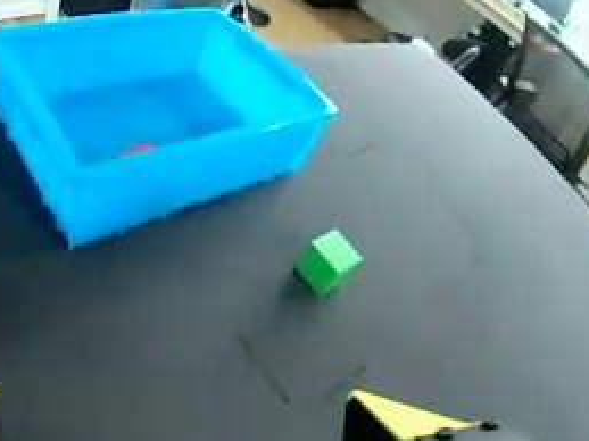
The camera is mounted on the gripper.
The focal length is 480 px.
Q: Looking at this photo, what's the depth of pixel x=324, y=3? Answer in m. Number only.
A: 2.842
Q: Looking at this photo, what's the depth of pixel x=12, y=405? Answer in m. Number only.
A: 0.201
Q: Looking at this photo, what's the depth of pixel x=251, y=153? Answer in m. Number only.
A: 0.338
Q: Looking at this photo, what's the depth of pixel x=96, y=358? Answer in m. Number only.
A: 0.241
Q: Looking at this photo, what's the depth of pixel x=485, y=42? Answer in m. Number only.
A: 2.202
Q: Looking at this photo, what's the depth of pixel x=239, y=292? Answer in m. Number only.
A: 0.310
